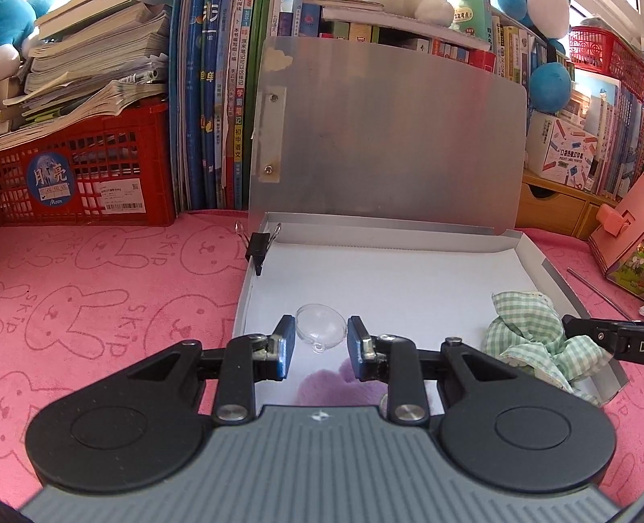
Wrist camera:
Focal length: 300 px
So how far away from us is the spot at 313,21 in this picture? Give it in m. ~0.251 m
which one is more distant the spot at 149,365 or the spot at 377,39 The spot at 377,39
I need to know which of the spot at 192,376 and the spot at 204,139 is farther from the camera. The spot at 204,139
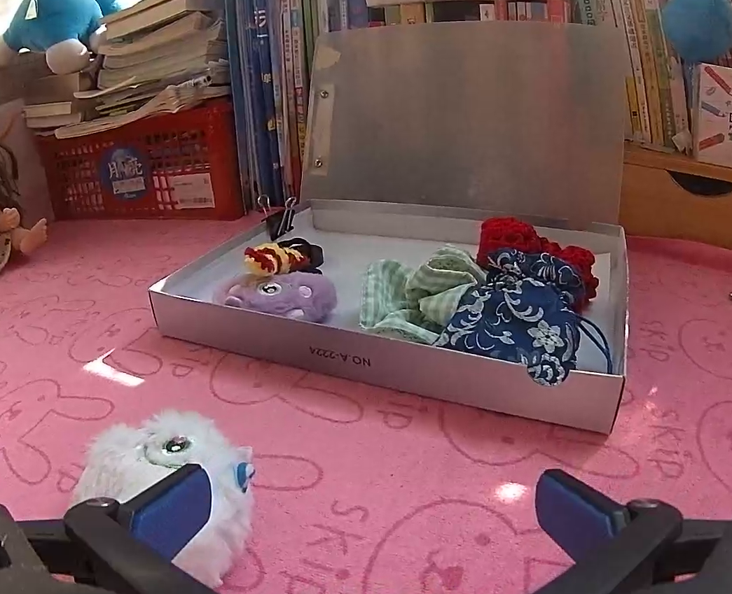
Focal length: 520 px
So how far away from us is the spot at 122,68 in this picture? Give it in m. ~0.573 m
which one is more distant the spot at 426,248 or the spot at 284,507 The spot at 426,248
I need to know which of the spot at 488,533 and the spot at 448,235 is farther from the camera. The spot at 448,235
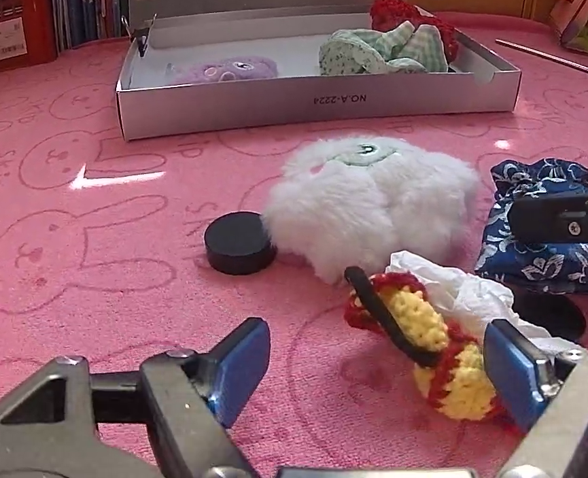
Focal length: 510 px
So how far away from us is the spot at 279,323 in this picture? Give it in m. ~0.202 m
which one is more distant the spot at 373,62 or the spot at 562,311 The spot at 373,62
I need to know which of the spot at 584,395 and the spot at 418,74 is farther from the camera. The spot at 418,74
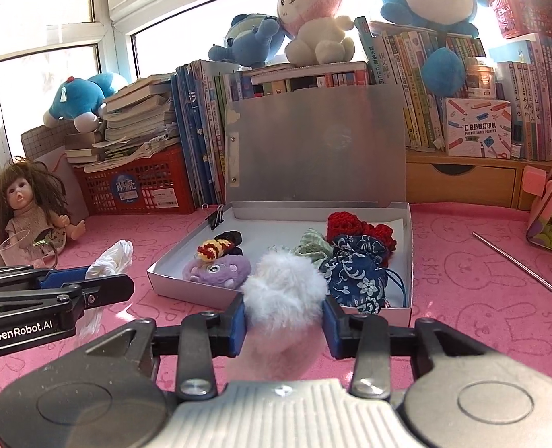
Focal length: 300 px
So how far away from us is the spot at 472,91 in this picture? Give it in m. ~0.376 m
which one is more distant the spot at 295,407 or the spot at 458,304 The spot at 458,304
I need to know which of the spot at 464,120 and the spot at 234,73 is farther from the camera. The spot at 234,73
